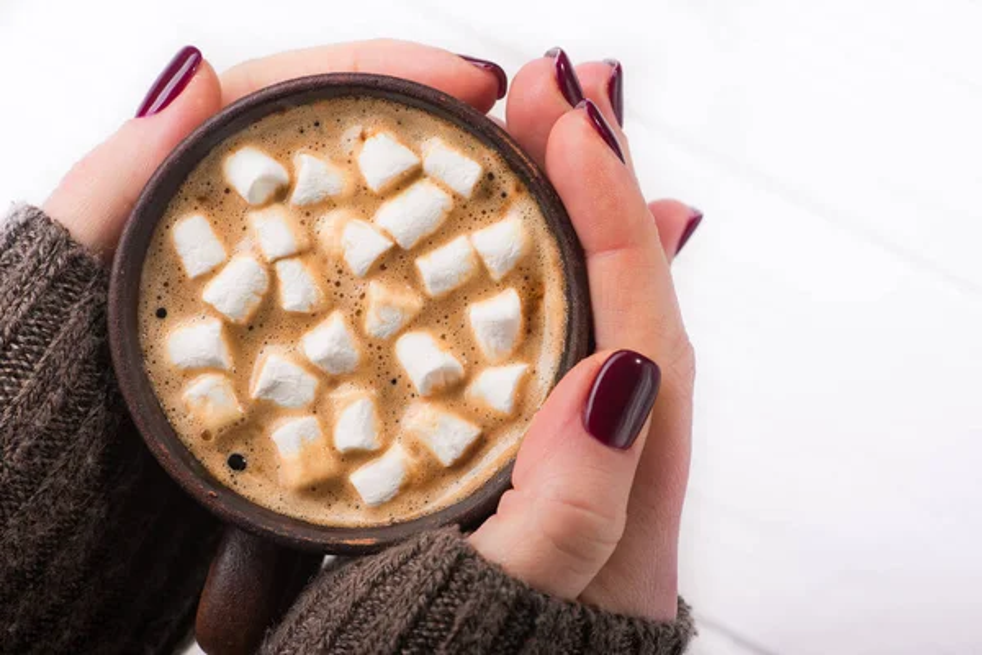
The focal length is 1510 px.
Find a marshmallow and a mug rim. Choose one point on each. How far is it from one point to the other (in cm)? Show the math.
Marshmallow: at (441, 431), depth ≈ 27.6 cm
Mug rim: at (157, 210), depth ≈ 27.8 cm
Difference in the image plane ≈ 6.6 cm
Depth difference = 27.8 - 27.6 = 0.2 cm
Straight-line distance = sqrt(difference in the image plane^2 + depth difference^2) = sqrt(6.6^2 + 0.2^2) = 6.6 cm
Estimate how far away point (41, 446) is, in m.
0.281
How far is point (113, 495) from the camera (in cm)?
30.2
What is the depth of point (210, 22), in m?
0.358
